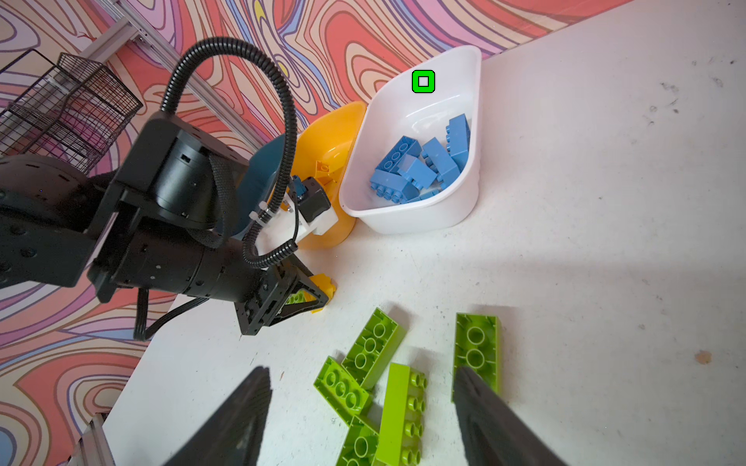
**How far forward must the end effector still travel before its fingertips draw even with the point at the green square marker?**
Roughly 38 cm

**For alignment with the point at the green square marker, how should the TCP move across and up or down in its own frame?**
Right 10 cm, up 10 cm

